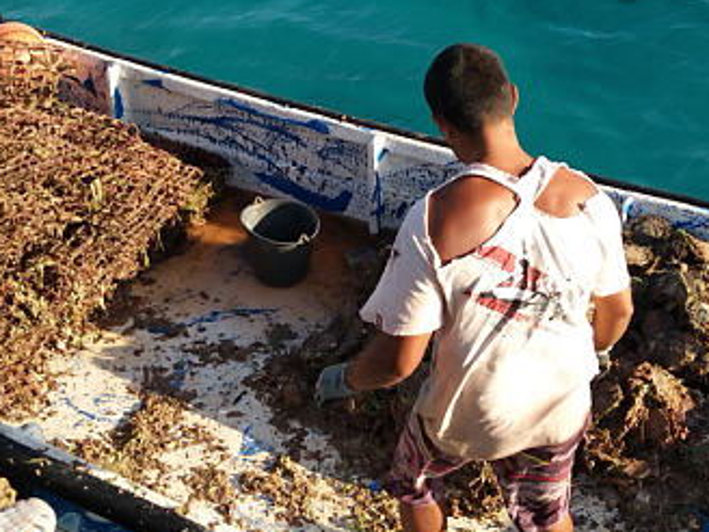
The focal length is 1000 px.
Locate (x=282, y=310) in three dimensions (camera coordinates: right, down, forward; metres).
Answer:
(-0.39, 0.24, 5.42)

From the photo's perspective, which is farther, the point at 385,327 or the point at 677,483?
the point at 677,483

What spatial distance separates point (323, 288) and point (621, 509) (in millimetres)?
2014

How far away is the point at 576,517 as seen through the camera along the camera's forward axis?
14.2 feet

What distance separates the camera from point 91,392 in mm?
4990

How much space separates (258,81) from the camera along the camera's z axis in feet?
32.9

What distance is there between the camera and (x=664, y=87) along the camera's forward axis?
363 inches

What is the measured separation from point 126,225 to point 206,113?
104 cm

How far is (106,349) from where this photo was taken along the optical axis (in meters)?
5.24

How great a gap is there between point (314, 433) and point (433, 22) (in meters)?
6.53

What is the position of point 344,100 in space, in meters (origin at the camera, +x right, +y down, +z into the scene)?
(-0.09, -1.58, 9.61)

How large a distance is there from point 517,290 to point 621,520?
1.94 meters

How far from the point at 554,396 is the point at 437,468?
0.53 metres

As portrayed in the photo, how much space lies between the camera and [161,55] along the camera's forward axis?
10.5 m

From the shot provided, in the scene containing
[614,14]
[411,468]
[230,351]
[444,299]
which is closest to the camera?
[444,299]

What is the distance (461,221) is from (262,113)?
326 cm

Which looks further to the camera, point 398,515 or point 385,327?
point 398,515

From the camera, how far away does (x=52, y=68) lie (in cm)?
623

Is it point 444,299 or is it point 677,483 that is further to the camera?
point 677,483

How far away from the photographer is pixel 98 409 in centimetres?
489

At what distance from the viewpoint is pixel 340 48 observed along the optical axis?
10178 mm

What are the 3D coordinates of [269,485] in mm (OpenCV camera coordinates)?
(-381, 987, 4506)

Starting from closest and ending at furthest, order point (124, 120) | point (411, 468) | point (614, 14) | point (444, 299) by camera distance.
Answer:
1. point (444, 299)
2. point (411, 468)
3. point (124, 120)
4. point (614, 14)
